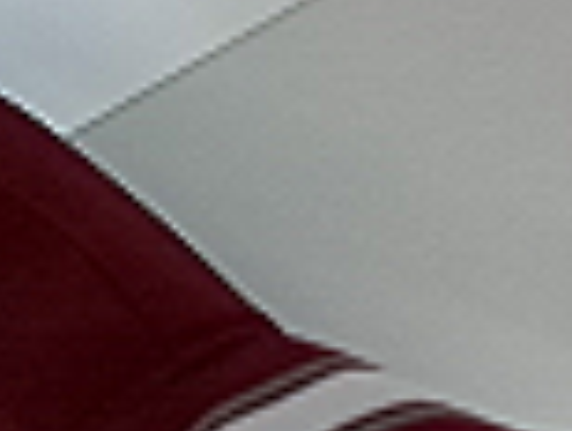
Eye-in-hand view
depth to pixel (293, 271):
27.8 cm
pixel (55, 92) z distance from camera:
30.2 cm
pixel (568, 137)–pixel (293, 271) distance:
12.2 cm
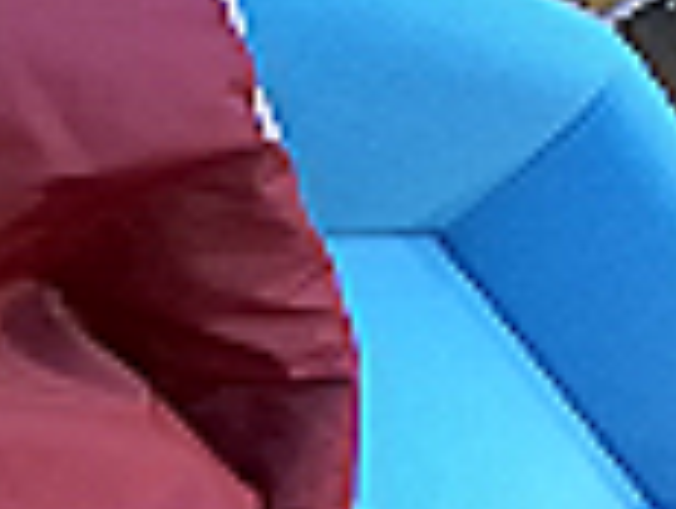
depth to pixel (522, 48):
73.8 cm
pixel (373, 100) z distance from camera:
66.8 cm
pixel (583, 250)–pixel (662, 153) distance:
15.2 cm
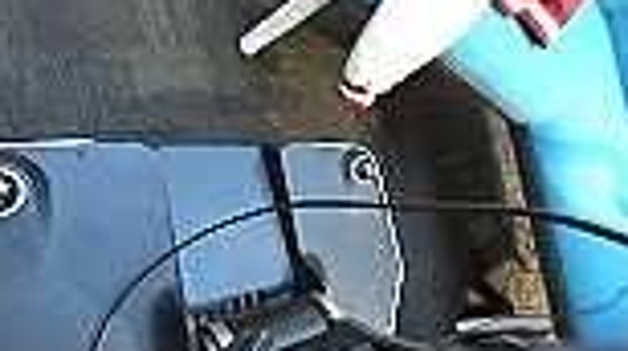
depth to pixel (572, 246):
90.5 cm
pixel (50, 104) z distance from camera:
65.4 cm
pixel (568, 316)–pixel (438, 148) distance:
65.6 cm
